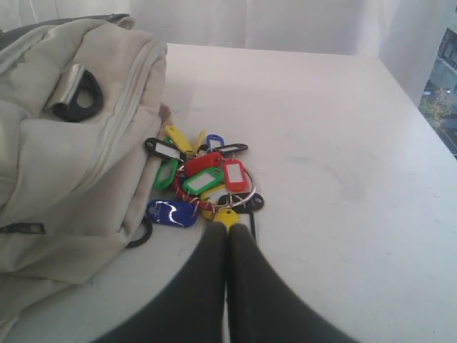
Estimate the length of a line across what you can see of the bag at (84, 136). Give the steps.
Actual size ≈ 21.1 cm
Edge pixels: (84, 19), (84, 281)
Apparent size = 281 - 19 = 262 px
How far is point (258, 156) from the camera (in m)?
0.418
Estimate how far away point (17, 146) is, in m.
0.182
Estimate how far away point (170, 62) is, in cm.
62.4
